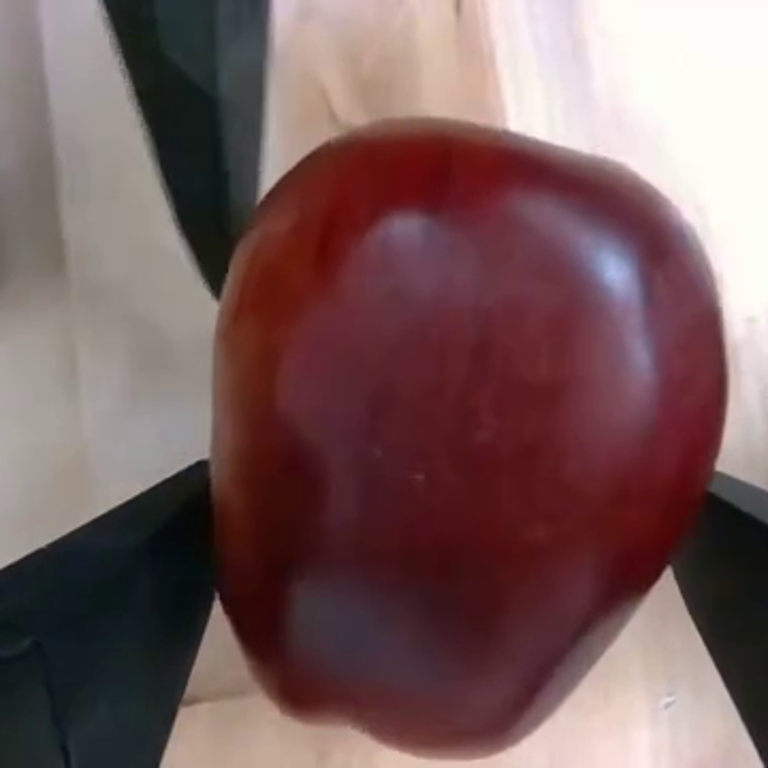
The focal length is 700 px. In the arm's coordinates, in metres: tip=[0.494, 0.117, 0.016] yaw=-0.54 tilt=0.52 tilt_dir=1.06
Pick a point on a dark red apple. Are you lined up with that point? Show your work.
Dark red apple: pixel (464, 406)
Going straight down, the gripper lands at: (461, 497)
Offset right in the picture ≈ -0.003 m
Offset up in the picture ≈ 0.009 m
Picture right, in the arm's axes = (cos(yaw), sin(yaw)) = (cos(-0.54), sin(-0.54)) = (0.858, -0.514)
Picture up, in the arm's axes = (-sin(yaw), cos(yaw)) = (0.514, 0.858)
Move = offset right × picture right + offset up × picture up = -0.003 × (0.858, -0.514) + 0.009 × (0.514, 0.858) = (0.002, 0.009) m
New position = tip + move = (0.494, 0.117) + (0.002, 0.009) = (0.496, 0.126) m
Length of the move = √(0.002² + 0.009²) = 0.009 m
Lined up (within 0.02 m)? 0.009 < 0.02, so yes
